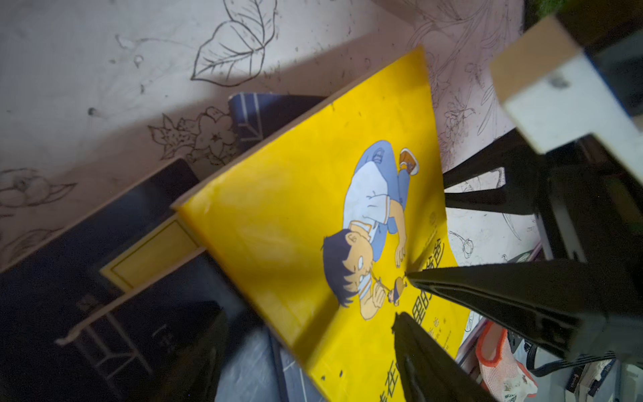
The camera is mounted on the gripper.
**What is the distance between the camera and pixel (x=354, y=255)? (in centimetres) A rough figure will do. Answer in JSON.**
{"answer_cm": 11}

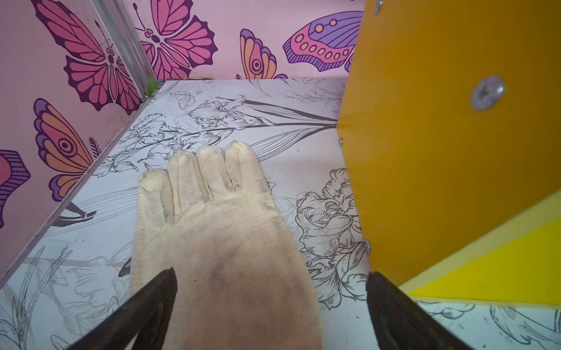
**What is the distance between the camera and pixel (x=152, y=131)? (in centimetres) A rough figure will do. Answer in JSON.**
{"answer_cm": 30}

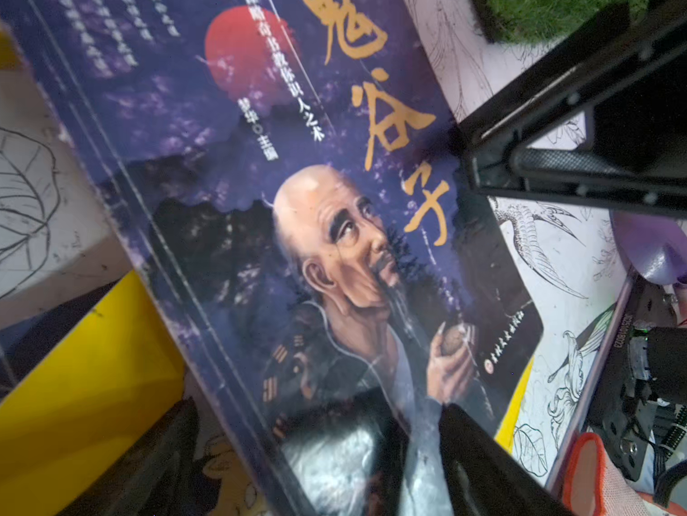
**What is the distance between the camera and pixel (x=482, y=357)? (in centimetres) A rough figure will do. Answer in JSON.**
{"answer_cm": 14}

